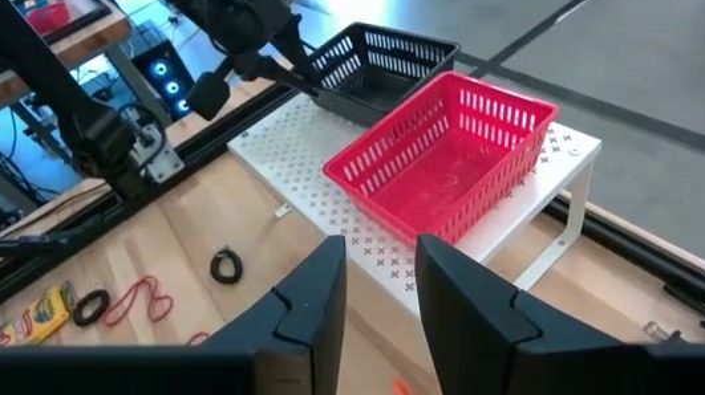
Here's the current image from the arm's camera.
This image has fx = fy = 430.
What's the depth to pixel x=596, y=289? A rough figure will do. Don't use digits. -> forty-two centimetres
What distance separates pixel x=648, y=229 from the camera? A rough figure will do. Don't use digits. -> one hundred thirty-three centimetres
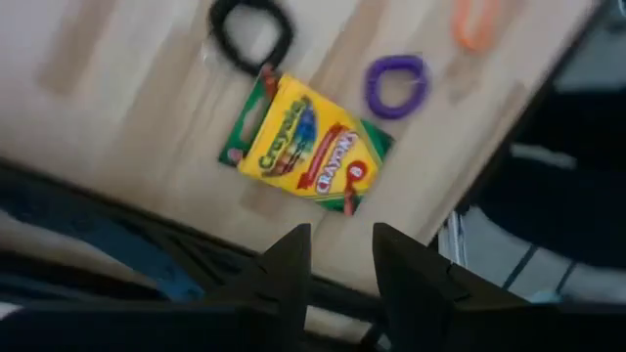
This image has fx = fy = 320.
What's the depth to pixel x=64, y=87? A rough figure will do. Don't use digits. -> seventeen centimetres
What distance separates pixel x=377, y=158 from the camera? A rough figure will do. Don't use digits. -> twenty-four centimetres
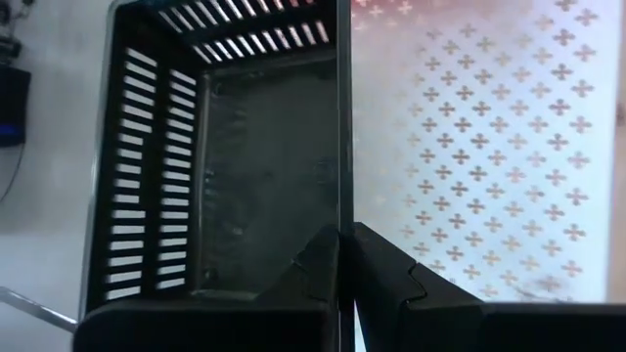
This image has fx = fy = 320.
What's the depth to pixel x=344, y=23? A rough figure will do. Don't use digits. -> eleven centimetres
What distance separates pixel x=135, y=273 from the camera? A rough figure will do. Don't use digits. -> fifteen centimetres
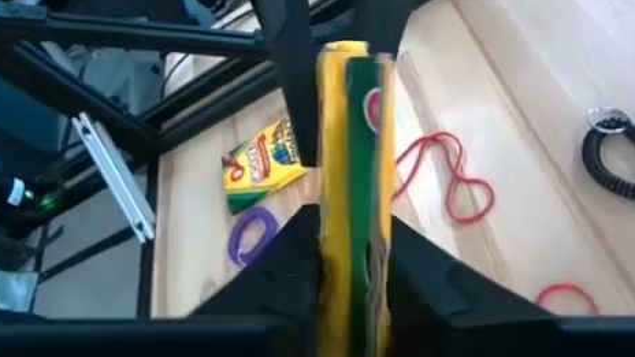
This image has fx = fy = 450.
What's the depth to pixel x=283, y=304? A rough figure will do. Don't use digits. -> six centimetres
What distance separates pixel x=215, y=205 from the camera? A rough figure will do. Don't use digits. -> forty-five centimetres
